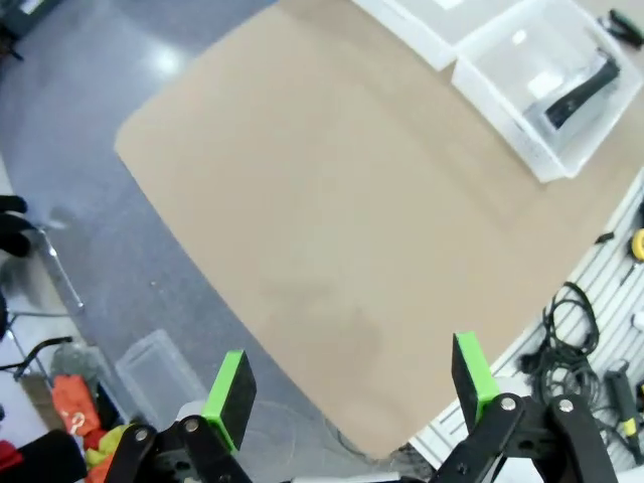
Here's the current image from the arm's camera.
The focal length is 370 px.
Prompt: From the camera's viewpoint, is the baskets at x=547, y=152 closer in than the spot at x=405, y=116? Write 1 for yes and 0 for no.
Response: 1

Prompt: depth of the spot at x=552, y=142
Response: About 44 centimeters from the camera.

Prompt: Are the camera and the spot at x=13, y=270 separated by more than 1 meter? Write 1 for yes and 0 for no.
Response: 1

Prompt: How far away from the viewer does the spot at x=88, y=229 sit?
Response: Roughly 143 centimeters from the viewpoint.

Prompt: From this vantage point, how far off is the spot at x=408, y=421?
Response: 42 centimeters, roughly.

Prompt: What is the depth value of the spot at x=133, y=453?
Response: Looks like 8 centimeters.

